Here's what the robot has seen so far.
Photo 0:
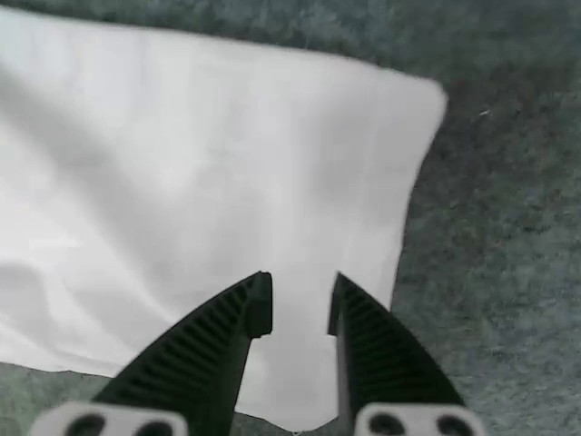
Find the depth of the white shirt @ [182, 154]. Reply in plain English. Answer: Around 15.9 cm.
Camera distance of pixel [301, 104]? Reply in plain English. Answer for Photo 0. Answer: Estimated at 15.5 cm.
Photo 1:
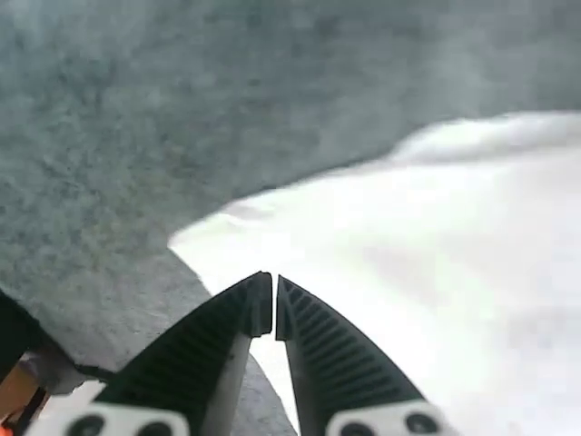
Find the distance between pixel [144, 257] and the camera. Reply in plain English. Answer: Depth: 18.3 cm.
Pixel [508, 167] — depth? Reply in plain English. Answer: Somewhere near 13.7 cm.
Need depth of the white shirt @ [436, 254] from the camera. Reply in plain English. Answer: Depth: 16.4 cm.
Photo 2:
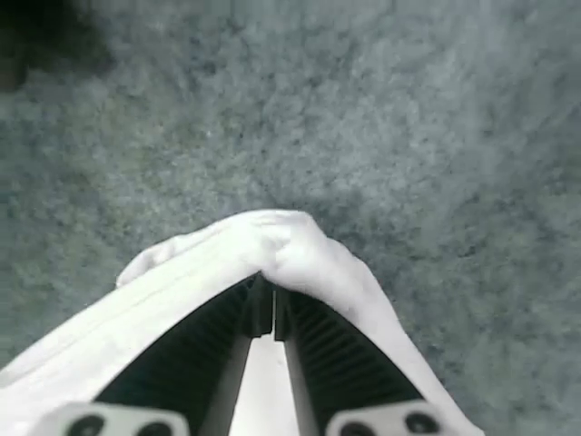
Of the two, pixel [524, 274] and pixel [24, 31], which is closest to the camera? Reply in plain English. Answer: Pixel [24, 31] is closer.
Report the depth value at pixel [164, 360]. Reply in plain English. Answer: It's roughly 9.1 cm from the lens.
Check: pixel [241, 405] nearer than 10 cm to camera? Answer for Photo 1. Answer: no
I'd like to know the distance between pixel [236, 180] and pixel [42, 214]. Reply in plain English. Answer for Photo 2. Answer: roughly 6.0 cm
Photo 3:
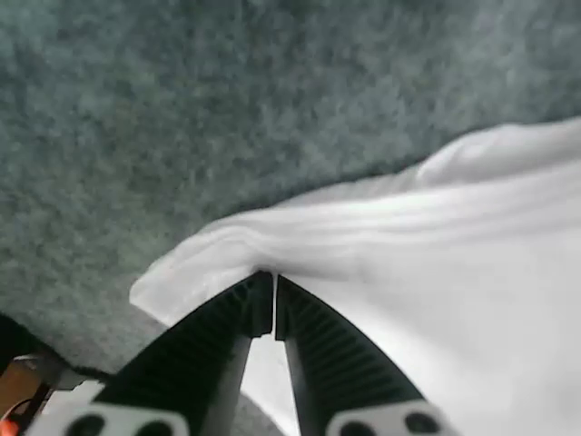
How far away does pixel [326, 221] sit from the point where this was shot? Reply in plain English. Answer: 11.6 cm, roughly.
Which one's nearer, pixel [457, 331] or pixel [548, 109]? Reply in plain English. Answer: Pixel [548, 109] is closer.
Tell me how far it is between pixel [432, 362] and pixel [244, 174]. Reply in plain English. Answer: I'd say 10.1 cm.
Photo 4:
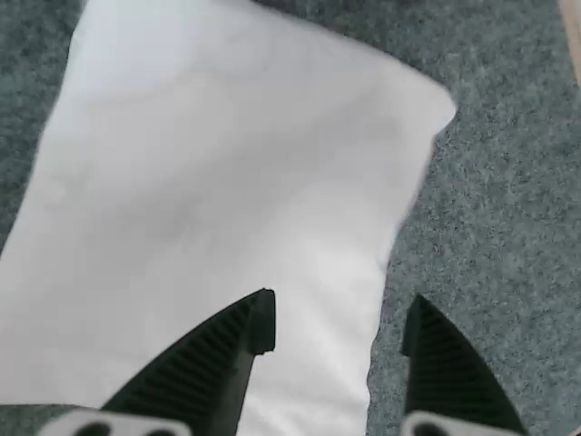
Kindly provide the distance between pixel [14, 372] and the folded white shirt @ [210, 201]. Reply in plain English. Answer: The distance is about 10.3 cm.
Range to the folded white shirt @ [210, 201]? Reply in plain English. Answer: Estimated at 17.3 cm.
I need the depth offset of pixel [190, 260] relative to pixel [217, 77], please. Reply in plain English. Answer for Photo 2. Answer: By about 2.2 cm.
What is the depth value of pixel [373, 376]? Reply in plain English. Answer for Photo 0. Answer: 8.7 cm, roughly.
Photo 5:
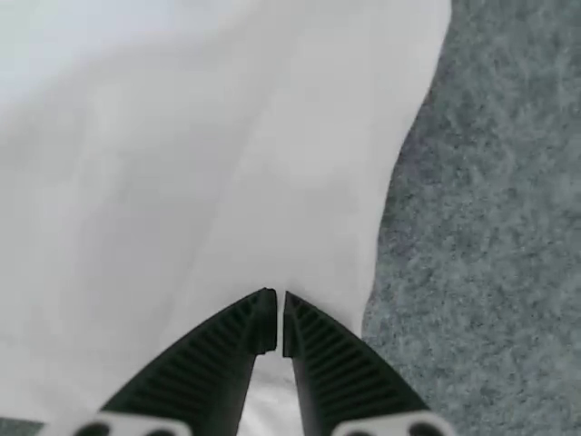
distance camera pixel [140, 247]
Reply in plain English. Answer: 13.5 cm.
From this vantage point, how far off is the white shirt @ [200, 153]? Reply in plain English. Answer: That's 13.2 cm.
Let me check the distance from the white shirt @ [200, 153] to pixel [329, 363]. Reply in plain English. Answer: Roughly 7.6 cm.
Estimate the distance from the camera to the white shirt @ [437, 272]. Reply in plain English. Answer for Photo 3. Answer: Estimated at 12.2 cm.
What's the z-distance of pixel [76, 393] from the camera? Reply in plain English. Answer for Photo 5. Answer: Looks like 14.0 cm.
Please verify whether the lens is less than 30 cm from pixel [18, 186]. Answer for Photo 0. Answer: yes
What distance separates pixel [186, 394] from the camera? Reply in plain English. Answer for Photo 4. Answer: About 8.4 cm.
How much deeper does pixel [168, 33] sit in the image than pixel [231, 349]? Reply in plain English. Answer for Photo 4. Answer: Close to 6.0 cm.
